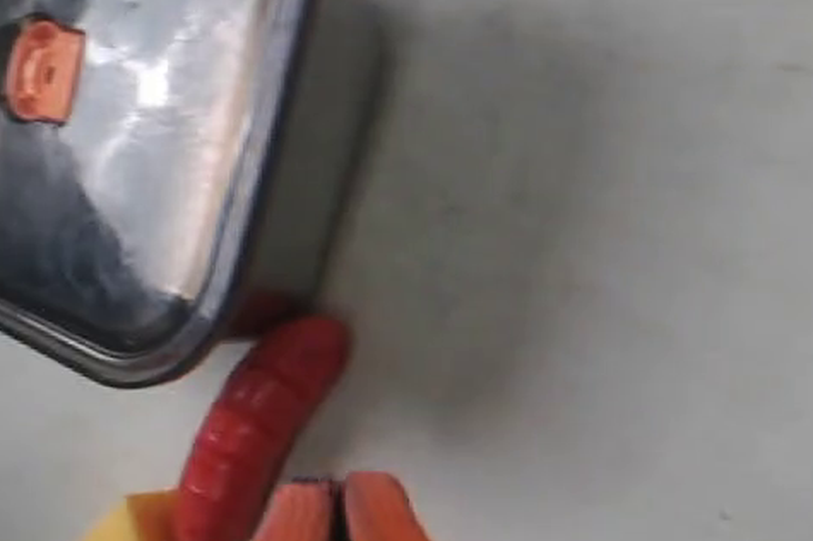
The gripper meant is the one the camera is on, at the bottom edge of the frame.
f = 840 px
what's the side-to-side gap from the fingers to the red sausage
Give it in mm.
left: 18 millimetres
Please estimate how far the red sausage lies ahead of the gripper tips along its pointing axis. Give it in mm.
about 140 millimetres
